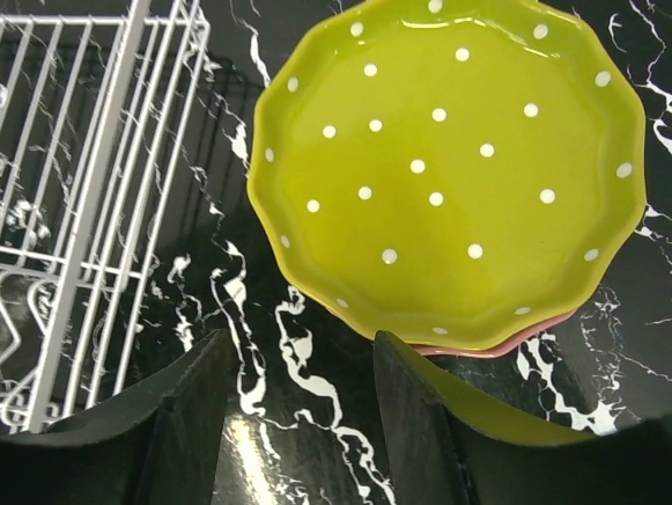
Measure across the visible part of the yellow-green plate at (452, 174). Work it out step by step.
Physical size ≈ 19.4 cm
Edges: (248, 176), (643, 176)
Apparent size = 643 − 248 = 395 px
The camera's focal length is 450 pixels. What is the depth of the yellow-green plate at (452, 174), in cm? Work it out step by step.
Depth = focal length × physical size / apparent size = 450 × 19.4 / 395 = 22.1 cm
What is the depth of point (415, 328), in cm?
22.4
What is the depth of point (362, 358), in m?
0.295
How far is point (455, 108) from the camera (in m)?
0.242
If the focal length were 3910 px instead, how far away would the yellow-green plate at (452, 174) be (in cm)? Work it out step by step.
Depth = focal length × physical size / apparent size = 3910 × 19.4 / 395 = 192.0 cm
